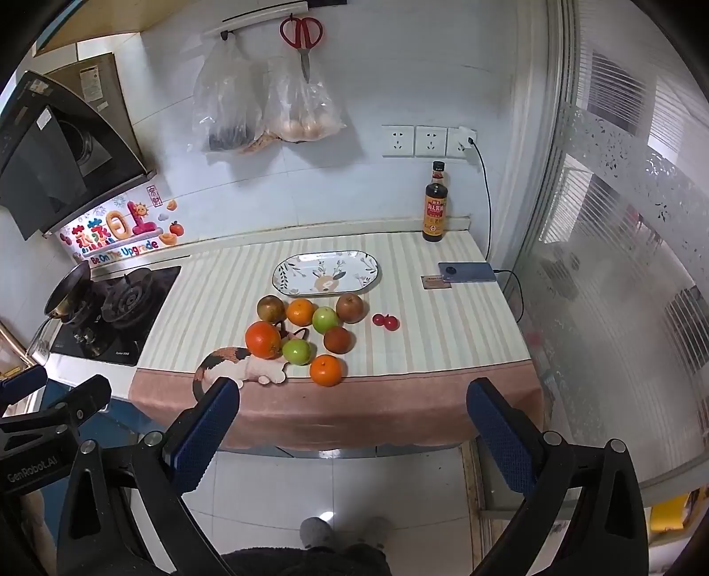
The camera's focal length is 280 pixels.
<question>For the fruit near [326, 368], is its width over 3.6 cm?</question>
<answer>yep</answer>
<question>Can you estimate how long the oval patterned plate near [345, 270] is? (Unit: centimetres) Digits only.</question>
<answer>27.8</answer>
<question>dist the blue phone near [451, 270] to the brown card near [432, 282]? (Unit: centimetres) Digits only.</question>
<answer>7.1</answer>
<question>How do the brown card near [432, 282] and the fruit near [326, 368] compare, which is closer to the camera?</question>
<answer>fruit</answer>
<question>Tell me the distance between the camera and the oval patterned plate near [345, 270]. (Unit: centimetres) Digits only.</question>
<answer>72.4</answer>
